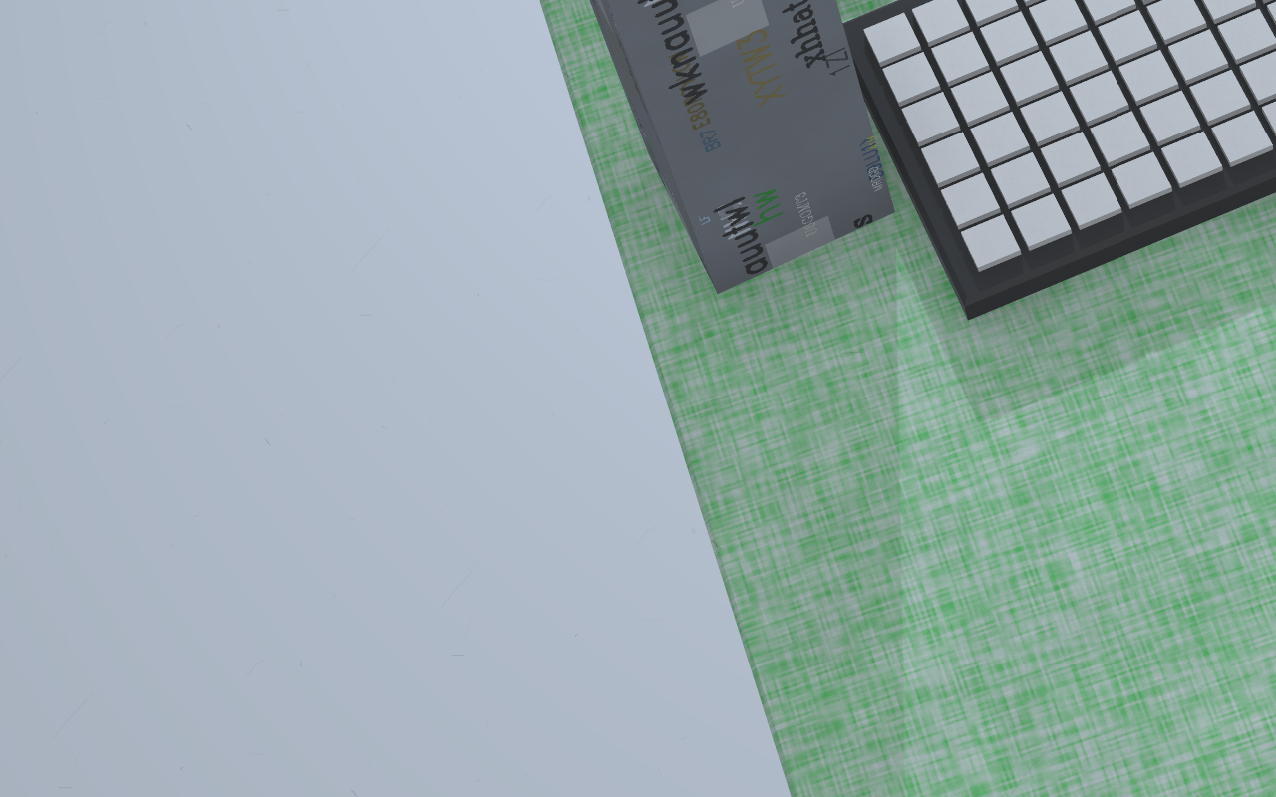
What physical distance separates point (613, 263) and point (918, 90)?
0.739 m

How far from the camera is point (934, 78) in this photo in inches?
51.57

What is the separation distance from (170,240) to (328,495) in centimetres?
20.2

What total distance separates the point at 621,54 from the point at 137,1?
1.038 meters

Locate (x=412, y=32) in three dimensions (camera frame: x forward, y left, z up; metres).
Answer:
(2.141, 0.132, 0.215)

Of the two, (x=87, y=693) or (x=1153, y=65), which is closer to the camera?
(x=1153, y=65)

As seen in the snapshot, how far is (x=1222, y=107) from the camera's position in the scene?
1.280 metres

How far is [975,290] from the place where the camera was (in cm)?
126.9

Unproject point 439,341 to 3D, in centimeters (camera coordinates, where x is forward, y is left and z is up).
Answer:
(203.8, 11.1, 3.2)

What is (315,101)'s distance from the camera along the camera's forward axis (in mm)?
2132

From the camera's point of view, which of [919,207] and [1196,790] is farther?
[919,207]

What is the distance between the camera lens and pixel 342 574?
1981 mm

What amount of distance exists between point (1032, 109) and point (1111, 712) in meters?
0.228

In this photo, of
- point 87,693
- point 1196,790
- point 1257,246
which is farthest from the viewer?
point 87,693

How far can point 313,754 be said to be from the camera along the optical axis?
1933 millimetres

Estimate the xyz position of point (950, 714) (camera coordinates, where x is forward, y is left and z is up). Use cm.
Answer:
(121.2, -10.4, -10.5)

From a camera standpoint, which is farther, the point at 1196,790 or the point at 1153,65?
the point at 1153,65

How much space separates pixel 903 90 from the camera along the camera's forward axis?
131.0cm

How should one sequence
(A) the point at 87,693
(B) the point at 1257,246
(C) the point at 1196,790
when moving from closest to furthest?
(C) the point at 1196,790 → (B) the point at 1257,246 → (A) the point at 87,693

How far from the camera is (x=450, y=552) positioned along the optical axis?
1974 millimetres

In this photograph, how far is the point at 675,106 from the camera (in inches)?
47.32

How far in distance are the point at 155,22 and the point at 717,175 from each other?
3.285 feet

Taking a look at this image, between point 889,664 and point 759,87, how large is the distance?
0.650 feet
